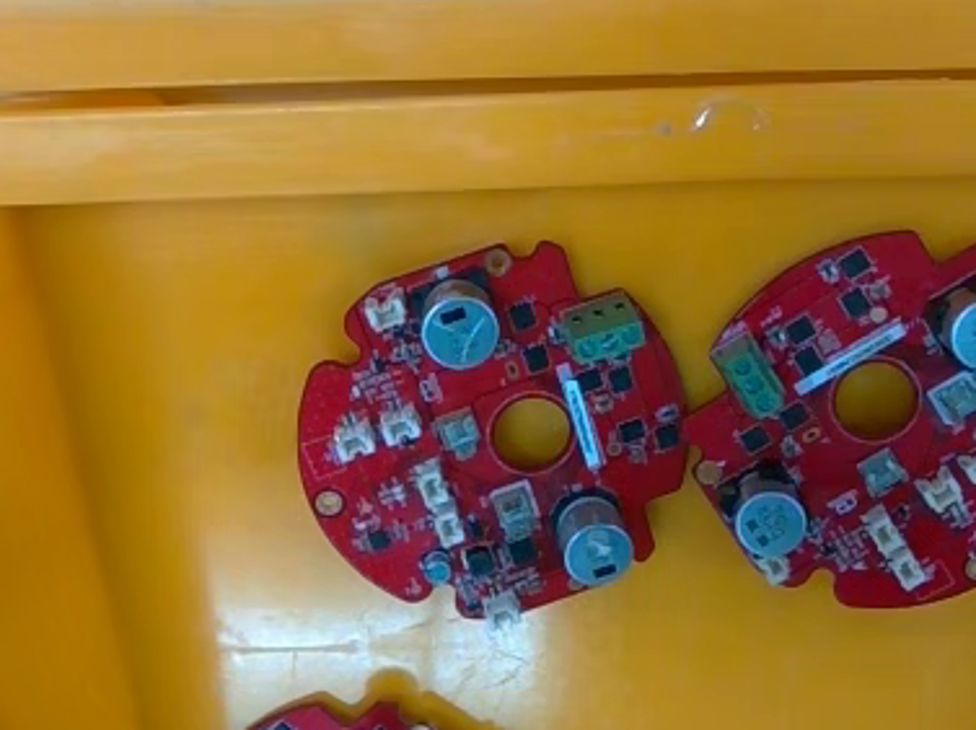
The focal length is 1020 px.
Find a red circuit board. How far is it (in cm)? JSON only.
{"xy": [443, 490], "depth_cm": 23.8}
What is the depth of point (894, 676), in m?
0.278
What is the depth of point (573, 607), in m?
0.268
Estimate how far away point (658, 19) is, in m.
0.153
